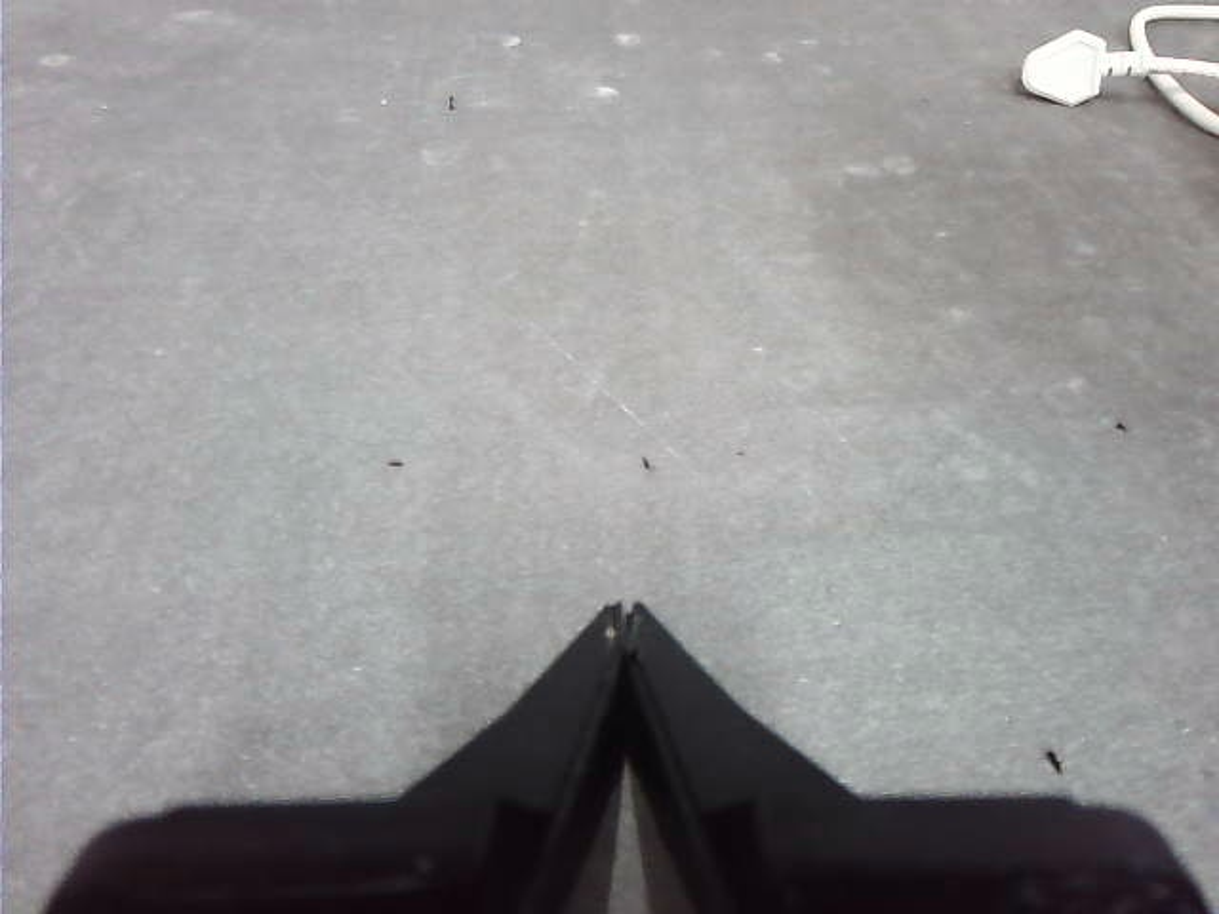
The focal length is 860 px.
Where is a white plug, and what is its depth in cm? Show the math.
Pixel: (1063, 71)
Opposite edges: (1031, 53), (1101, 77)
Apparent span = √((1101 - 1031)² + (77 - 53)²) = 74 px
Real span ≈ 3.5 cm
Distance from the camera = focal length · real span / apparent span = 860 · 3.5 / 74 = 40.7 cm
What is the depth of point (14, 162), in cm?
37.3
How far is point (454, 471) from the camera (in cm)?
24.8
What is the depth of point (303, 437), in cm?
25.7
